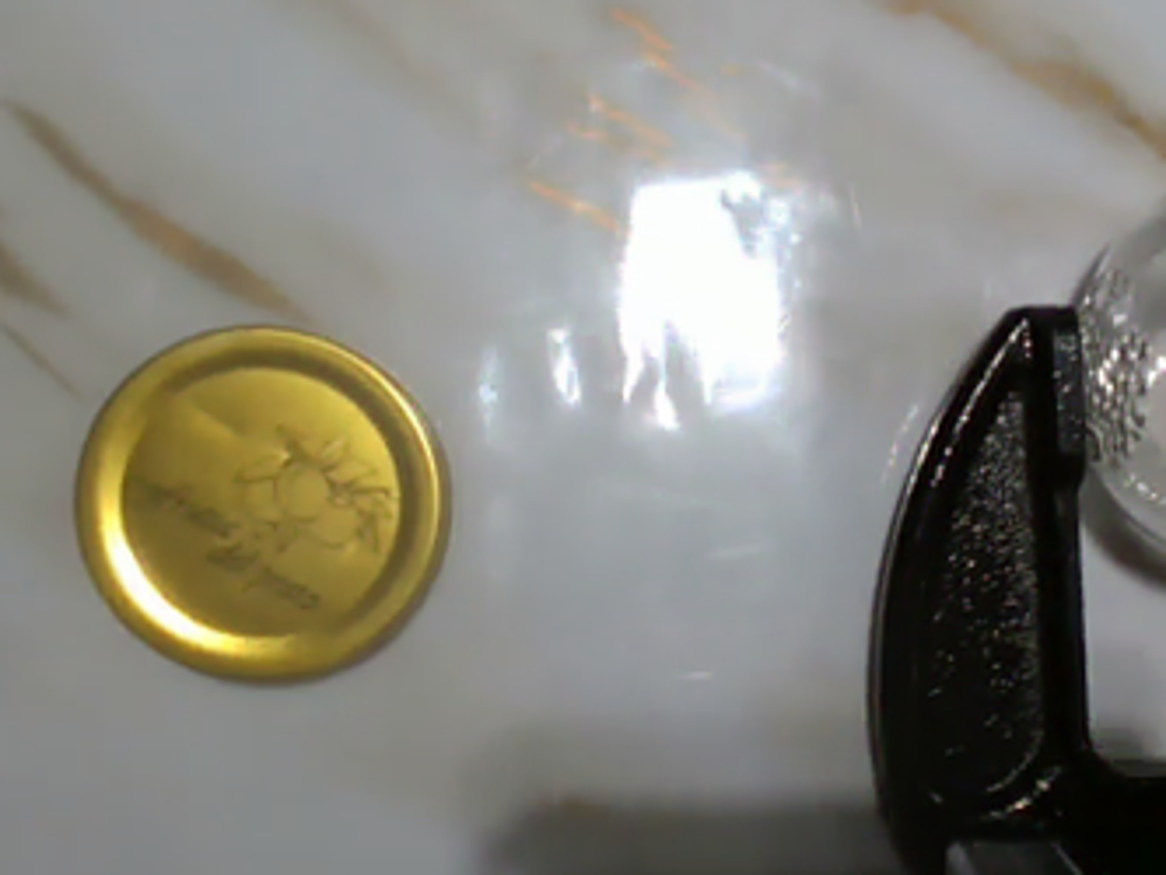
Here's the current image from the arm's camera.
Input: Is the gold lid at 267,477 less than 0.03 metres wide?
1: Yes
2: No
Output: 2
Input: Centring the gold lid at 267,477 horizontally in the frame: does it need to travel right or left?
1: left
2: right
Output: 2
